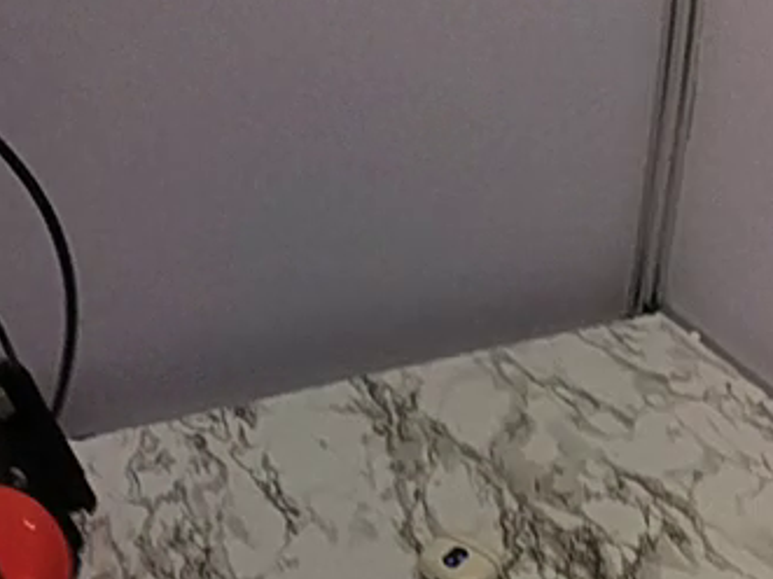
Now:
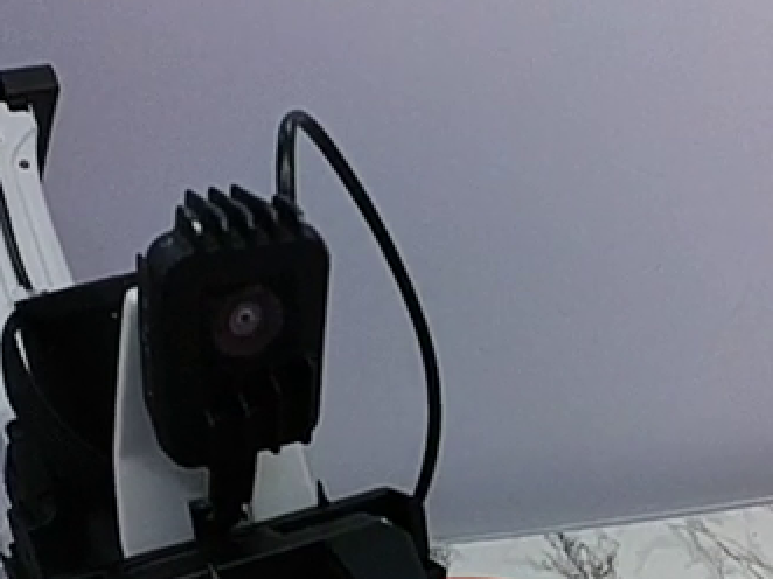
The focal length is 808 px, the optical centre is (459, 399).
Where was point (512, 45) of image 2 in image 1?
out of view
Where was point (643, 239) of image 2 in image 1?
[415, 84]
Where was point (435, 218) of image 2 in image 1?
[204, 87]
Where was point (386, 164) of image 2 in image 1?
[151, 42]
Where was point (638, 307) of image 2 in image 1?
[418, 150]
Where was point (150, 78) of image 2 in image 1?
out of view
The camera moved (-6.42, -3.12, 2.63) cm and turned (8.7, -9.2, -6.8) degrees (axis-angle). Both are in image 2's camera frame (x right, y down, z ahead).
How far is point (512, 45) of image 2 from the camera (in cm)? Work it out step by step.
Match in image 1: out of view, so can't triangulate
Estimated depth ≈ 60.9 cm
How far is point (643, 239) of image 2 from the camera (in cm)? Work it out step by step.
Match in image 1: (415, 84)
Lens distortion: too large to triangulate
Estimated depth ≈ 71.5 cm
